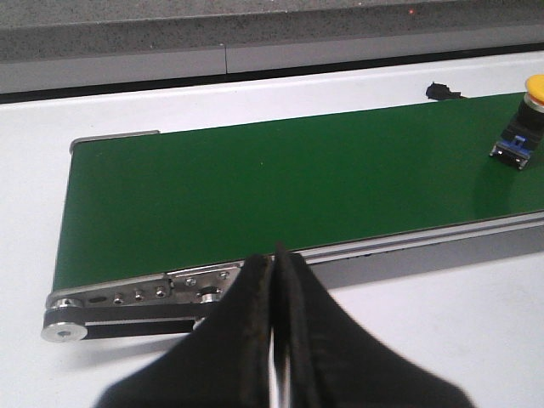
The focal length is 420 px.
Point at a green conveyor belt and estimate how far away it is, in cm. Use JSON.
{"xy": [159, 203], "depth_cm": 33.6}
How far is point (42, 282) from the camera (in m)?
0.361
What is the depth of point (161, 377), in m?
0.061
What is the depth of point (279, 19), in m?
0.508
